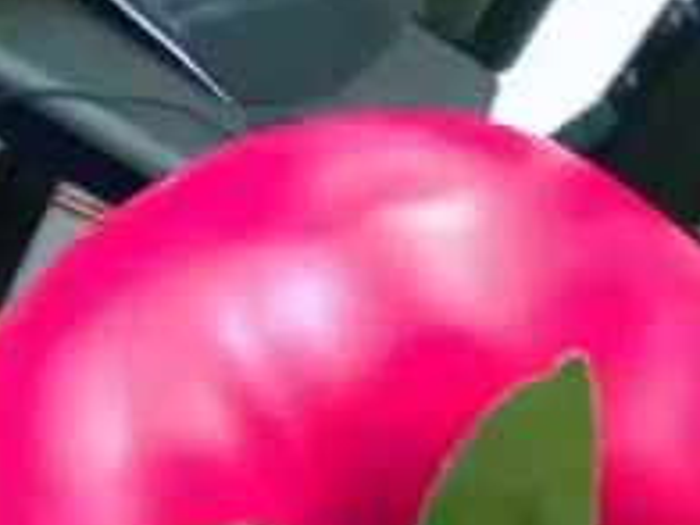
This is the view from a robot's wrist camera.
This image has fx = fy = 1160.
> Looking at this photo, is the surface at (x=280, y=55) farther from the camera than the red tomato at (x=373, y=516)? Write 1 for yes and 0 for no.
1
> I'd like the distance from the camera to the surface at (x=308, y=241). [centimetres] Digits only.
7.5
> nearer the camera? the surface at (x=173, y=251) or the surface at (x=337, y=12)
surface at (x=173, y=251)
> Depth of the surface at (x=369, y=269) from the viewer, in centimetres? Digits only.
7.3
